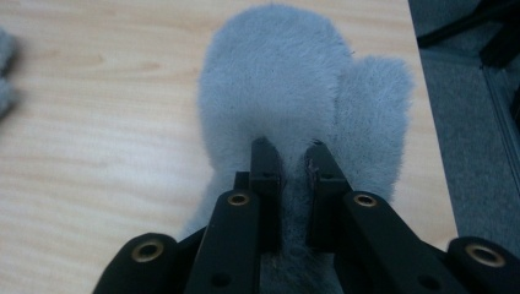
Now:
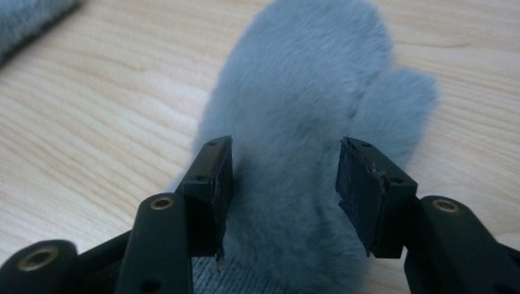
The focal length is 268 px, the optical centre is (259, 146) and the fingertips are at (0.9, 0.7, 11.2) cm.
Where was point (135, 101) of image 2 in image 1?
[104, 199]
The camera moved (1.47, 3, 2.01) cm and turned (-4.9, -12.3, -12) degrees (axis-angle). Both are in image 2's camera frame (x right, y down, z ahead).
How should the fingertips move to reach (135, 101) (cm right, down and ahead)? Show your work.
Same point in image 1: (104, 199)
Lens distortion: small
Without the rotation = (104, 199) rotated by (4.9, 12.3, 12) degrees = (169, 148)
Disparity in y = 148 - 101 = 47 px
Pixels from centre = 148 - 146 = 2 px
Depth = (focal length · move down - pixels from centre · move ahead) / disparity = (268 · 3 - 2 · 2.01) / 47 = (804 - 4.02) / 47 = 799.98 / 47 = 17.0 cm
Right of the camera = (x - centre x) · depth / focal length = (135 - 259) · 17.0 / 268 = -7.9 cm
Down from the camera = (y - centre y) · depth / focal length = (101 - 146) · 17.0 / 268 = -2.9 cm
From the fingertips = (right, down, depth) - fingertips = (-7.9, -2.9, 17.0) - (0.9, 0.7, 11.2) = (-8.8, -3.6, 5.8) cm
Is that point where the fingertips would close? no
